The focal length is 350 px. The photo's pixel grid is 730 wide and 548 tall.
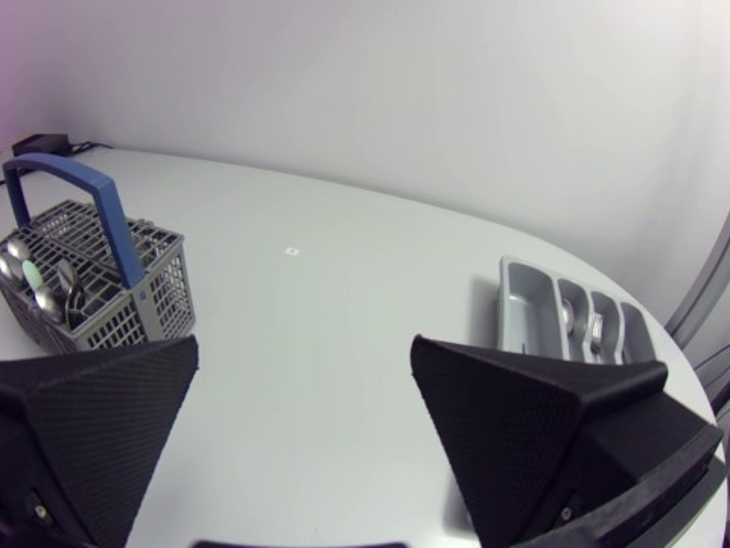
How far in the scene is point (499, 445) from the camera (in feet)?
0.229

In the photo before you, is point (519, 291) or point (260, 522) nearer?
point (260, 522)

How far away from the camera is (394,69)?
22.02 inches

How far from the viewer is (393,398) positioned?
0.336 meters

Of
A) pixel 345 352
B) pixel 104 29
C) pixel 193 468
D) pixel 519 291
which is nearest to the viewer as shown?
pixel 193 468

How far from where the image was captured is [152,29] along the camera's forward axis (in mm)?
543

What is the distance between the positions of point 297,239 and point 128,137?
66.2 cm

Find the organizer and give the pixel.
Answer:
[569, 312]

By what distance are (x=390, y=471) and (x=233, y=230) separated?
0.418 metres

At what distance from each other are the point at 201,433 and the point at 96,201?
0.217 meters

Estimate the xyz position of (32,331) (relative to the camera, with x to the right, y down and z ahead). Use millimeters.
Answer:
(-352, 70, 240)

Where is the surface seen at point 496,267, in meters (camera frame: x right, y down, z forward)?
(0.223, -0.009, 0.554)

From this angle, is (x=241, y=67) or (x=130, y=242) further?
(x=241, y=67)

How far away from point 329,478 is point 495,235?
538mm

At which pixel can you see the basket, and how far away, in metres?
[96,289], 0.222 metres

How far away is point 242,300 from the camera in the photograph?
405mm

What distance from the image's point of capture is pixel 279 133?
677 mm

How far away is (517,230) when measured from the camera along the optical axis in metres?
0.702

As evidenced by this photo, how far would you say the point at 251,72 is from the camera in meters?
0.599
